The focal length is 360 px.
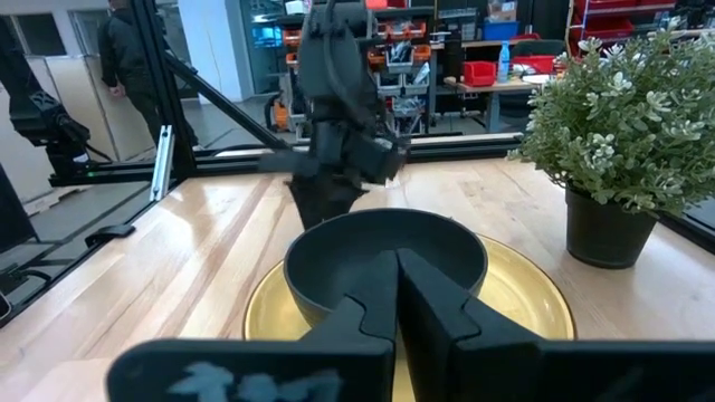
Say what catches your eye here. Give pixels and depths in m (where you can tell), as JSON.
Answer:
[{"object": "bowl", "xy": [346, 248], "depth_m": 0.334}, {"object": "person", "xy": [127, 67]}]

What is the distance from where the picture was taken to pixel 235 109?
2.174ft

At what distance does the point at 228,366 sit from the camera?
0.115 feet

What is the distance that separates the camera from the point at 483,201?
1.731 ft

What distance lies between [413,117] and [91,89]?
9.271 feet

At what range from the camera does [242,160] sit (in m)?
0.73

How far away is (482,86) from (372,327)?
6.982 ft

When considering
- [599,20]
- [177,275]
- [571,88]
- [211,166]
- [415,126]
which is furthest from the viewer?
[599,20]

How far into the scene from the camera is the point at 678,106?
27.3 centimetres

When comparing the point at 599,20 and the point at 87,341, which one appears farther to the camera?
the point at 599,20

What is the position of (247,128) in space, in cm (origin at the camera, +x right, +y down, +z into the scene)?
(-20.8, -13.5, 67.4)

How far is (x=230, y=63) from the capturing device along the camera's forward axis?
432.5 centimetres

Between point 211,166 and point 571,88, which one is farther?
point 211,166

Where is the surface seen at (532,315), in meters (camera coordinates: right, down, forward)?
(0.145, 0.096, 0.303)

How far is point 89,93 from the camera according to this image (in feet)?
10.04

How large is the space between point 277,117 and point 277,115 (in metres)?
0.02

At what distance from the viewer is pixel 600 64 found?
1.017 feet

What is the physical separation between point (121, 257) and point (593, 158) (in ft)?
1.70
